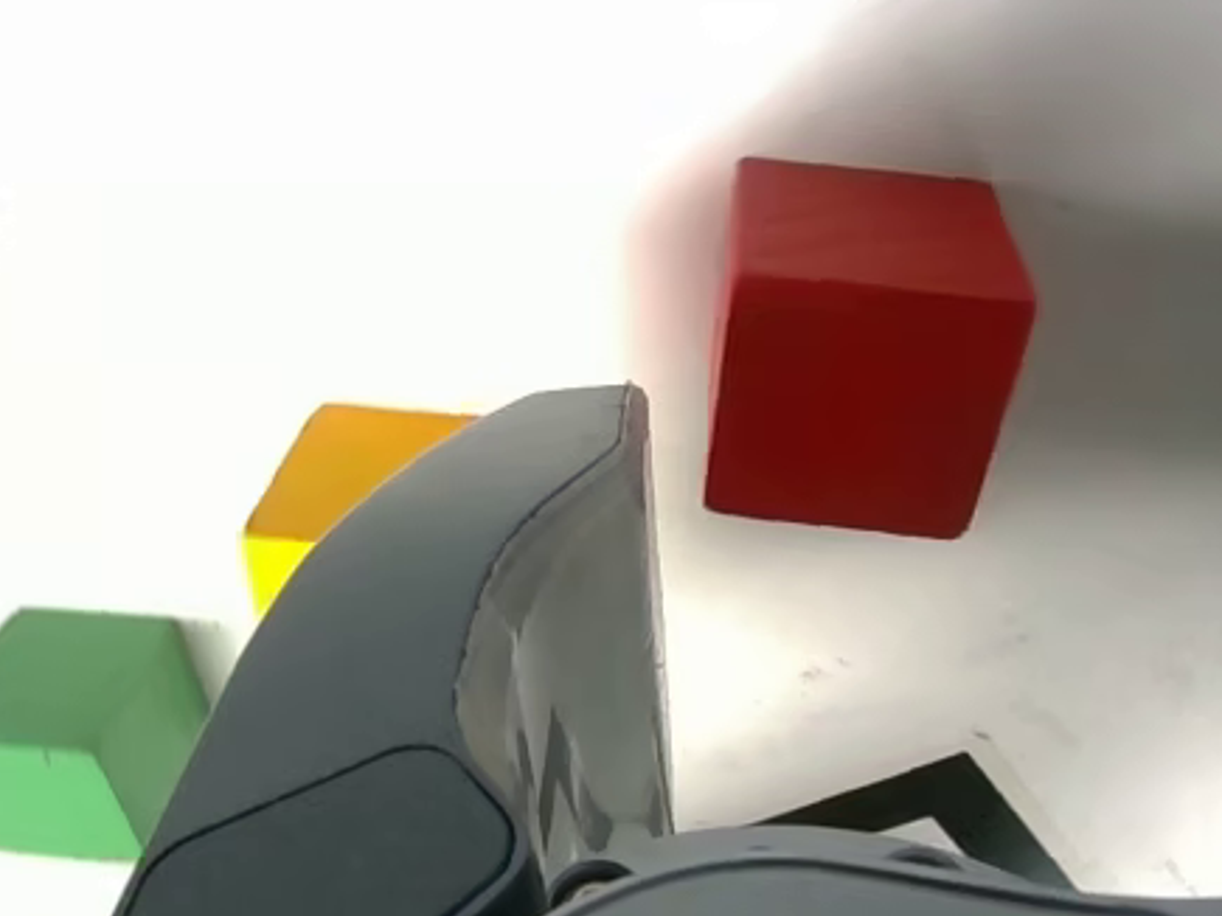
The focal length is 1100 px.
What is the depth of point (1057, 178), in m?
0.169
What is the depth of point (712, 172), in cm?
17.4
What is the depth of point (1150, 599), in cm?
21.9
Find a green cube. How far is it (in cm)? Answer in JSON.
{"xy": [63, 737], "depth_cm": 22.4}
